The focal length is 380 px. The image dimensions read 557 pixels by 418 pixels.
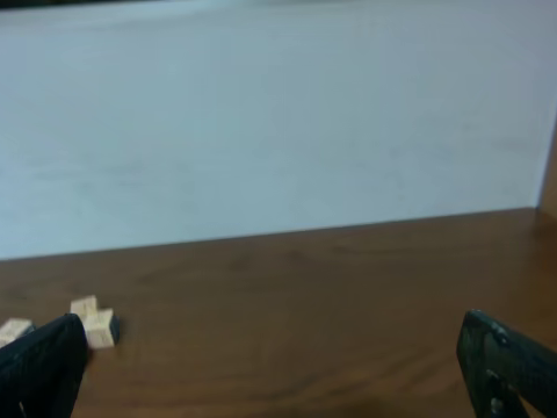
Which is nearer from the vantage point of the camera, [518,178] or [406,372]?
[406,372]

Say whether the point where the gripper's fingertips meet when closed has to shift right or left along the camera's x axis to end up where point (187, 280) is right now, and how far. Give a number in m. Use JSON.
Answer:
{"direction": "left", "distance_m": 0.129}

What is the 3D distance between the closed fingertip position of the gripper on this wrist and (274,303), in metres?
0.402

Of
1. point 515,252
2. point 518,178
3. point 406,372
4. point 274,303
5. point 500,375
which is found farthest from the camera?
point 518,178

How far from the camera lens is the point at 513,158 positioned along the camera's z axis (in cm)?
65.8

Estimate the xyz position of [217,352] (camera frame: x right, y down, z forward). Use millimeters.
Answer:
(-68, 159, 415)

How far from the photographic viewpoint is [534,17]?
1.884ft

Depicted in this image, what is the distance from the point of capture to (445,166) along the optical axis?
64.8cm

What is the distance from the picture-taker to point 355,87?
0.579 m

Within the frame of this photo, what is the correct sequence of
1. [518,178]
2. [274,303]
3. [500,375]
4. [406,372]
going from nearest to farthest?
[500,375] → [406,372] → [274,303] → [518,178]

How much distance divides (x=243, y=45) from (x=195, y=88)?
92 millimetres

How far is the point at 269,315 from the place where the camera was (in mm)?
466

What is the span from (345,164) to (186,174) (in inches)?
10.18

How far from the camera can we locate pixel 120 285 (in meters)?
0.539

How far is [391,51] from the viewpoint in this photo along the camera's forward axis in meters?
0.565

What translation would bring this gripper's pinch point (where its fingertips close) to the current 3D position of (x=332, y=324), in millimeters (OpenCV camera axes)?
(67, 102, 352)

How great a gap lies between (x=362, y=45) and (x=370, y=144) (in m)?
0.151

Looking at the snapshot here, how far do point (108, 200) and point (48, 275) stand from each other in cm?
14.6

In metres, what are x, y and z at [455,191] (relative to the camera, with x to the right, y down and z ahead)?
(0.309, -0.032, 0.669)

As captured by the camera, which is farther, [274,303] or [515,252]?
[515,252]

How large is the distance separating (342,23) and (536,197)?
47.2 cm

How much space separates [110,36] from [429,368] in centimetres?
57.2

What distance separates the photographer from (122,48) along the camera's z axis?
519 mm

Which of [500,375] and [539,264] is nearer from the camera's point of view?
[500,375]

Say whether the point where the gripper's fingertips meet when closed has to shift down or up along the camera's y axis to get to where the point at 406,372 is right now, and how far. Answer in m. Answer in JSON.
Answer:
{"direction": "down", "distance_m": 0.129}

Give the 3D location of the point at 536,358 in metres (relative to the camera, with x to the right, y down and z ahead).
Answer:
(0.048, 0.028, 0.071)

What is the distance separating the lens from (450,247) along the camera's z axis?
59.2cm
